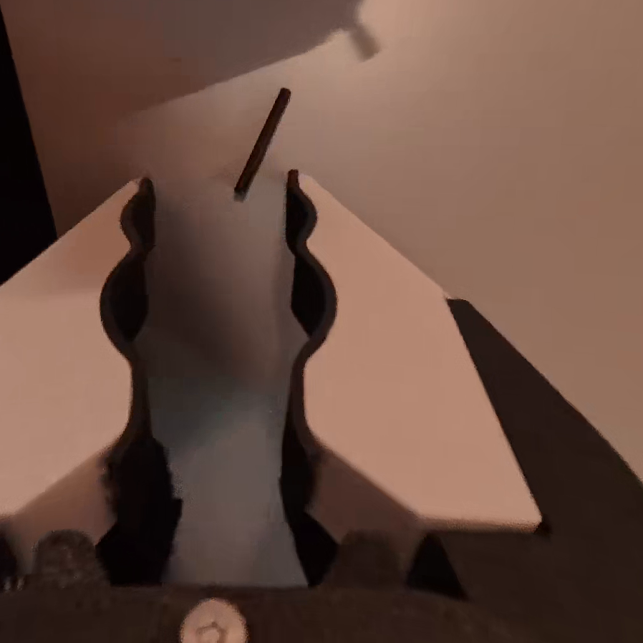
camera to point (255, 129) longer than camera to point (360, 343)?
Yes
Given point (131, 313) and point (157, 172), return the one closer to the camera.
Point (131, 313)
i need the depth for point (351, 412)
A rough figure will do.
~8 cm
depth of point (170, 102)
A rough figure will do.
~15 cm
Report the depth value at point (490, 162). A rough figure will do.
~16 cm
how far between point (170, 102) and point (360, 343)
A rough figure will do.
~10 cm
